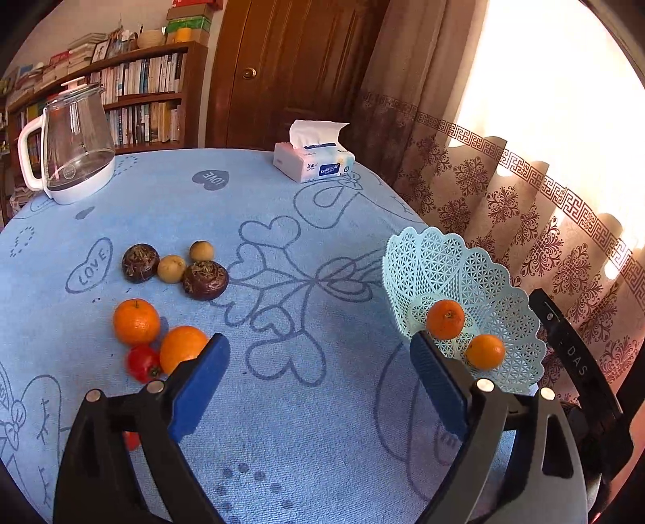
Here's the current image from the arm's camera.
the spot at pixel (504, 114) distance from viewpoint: 0.508 m
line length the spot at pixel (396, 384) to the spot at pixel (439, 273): 0.159 m
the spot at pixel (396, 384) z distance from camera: 0.183 m
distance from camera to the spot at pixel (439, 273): 0.283 m
